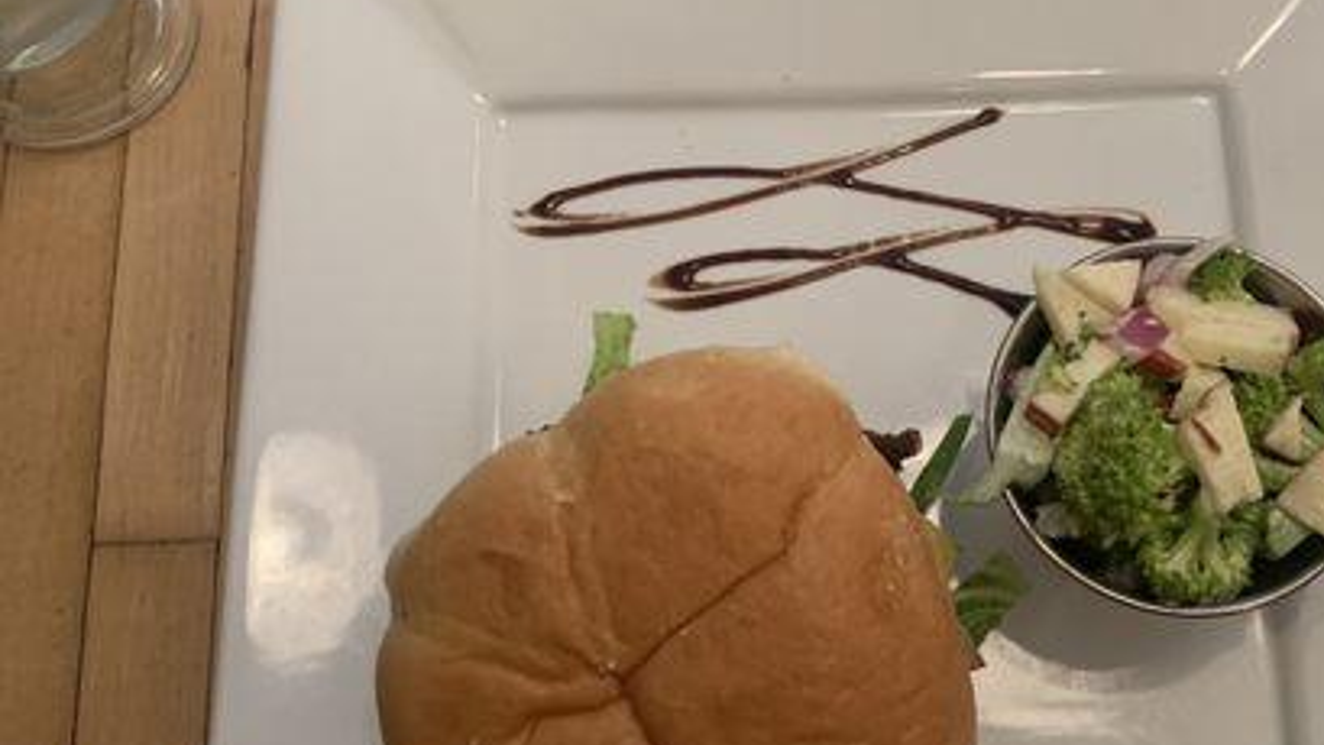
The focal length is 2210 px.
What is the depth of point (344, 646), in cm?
43.8
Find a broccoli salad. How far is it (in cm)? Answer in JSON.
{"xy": [1192, 432], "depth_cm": 40.8}
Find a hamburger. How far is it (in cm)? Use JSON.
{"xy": [678, 688], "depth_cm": 37.3}
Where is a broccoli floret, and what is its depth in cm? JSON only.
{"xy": [1118, 461], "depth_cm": 40.6}
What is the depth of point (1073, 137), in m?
0.48
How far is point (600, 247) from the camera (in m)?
0.47
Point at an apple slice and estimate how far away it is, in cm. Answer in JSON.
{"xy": [1228, 332], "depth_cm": 41.9}
